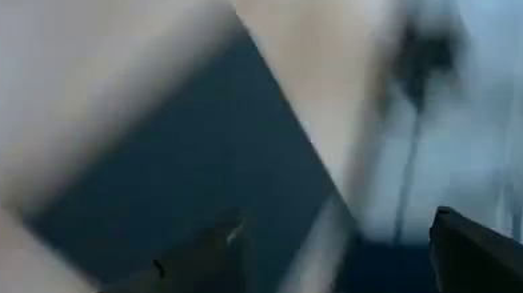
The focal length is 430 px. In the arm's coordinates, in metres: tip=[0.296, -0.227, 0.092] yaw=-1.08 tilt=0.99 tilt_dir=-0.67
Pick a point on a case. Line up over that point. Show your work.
Case: at (187, 180)
Where the gripper would land: (158, 205)
Gap right in the picture ~ 0.013 m
Gap up in the picture ~ 0.008 m
Picture right, in the arm's axes = (cos(yaw), sin(yaw)) = (cos(-1.08), sin(-1.08)) = (0.471, -0.882)
Picture up, in the arm's axes = (-sin(yaw), cos(yaw)) = (0.882, 0.471)
Move = gap right * picture right + gap up * picture up = 0.013 * (0.471, -0.882) + 0.008 * (0.882, 0.471) = (0.013, -0.008) m
Goal = tip + move = (0.296, -0.227) + (0.013, -0.008) = (0.309, -0.235) m
Length of the move = sqrt(0.013**2 + (-0.008)**2) = 0.015 m
Lined up already (within 0.02 m)? 0.015 < 0.02, so yes
